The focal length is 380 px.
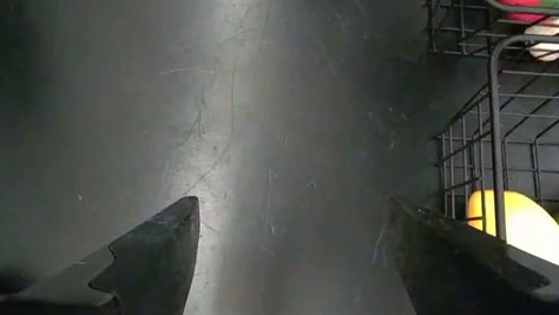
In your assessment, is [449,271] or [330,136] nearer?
[449,271]

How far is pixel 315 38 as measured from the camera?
0.369 m

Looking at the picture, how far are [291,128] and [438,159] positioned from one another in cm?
13.5

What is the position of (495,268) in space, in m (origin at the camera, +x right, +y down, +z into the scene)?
(0.037, 0.019, 0.067)

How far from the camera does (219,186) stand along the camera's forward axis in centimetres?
33.6

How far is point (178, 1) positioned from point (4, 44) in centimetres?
17.0

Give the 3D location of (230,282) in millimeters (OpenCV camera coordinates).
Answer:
(-41, 104, 320)

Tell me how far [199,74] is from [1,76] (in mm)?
185

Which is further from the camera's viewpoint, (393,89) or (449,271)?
(393,89)

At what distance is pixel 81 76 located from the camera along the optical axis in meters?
0.351

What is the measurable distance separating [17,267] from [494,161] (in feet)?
1.208

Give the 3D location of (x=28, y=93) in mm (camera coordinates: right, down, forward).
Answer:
(-231, -59, 345)

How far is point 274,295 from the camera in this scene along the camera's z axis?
0.320m

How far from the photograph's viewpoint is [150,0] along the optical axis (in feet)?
1.213

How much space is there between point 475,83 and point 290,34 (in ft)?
0.595

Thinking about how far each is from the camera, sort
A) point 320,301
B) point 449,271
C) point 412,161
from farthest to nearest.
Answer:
1. point 412,161
2. point 320,301
3. point 449,271

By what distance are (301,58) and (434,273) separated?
0.304m

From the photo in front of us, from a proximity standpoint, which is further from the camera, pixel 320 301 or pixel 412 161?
pixel 412 161

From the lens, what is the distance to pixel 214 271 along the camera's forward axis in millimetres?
322

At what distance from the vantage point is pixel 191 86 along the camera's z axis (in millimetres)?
354

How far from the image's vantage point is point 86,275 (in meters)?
0.063

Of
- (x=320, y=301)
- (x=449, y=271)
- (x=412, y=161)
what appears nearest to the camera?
(x=449, y=271)

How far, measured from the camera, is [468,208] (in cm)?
31.4
